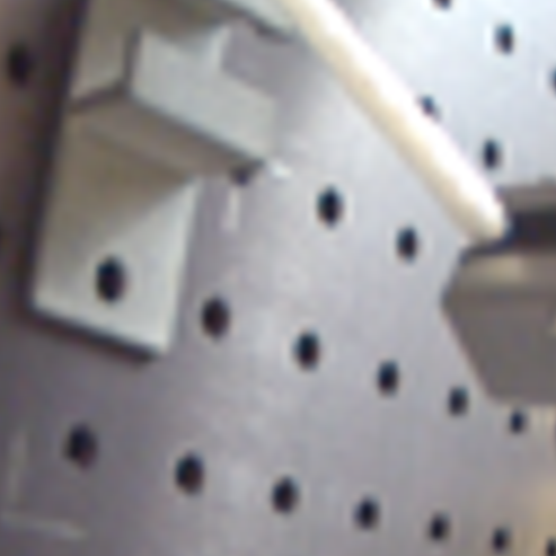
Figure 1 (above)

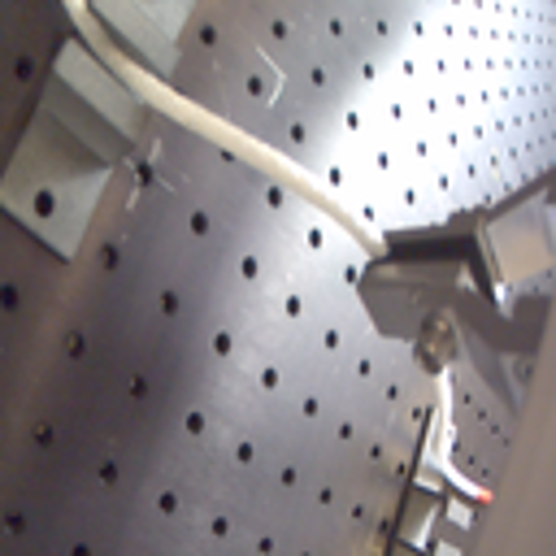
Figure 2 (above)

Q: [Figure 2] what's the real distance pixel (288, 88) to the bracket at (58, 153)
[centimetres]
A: It's about 9.5 cm.
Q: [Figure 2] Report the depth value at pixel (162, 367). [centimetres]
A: 15.1 cm from the camera.
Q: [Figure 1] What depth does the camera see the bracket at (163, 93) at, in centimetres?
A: That's 14.4 cm.
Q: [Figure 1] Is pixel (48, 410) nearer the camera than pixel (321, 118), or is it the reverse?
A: Pixel (48, 410), it seems.
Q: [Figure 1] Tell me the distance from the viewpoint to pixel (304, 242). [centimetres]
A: Around 19.6 cm.
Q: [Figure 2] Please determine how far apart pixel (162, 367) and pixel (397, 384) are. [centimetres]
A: I'd say 12.4 cm.
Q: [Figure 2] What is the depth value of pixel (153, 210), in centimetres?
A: About 14.8 cm.
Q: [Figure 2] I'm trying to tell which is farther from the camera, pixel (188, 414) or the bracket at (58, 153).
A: Pixel (188, 414) is the more distant one.
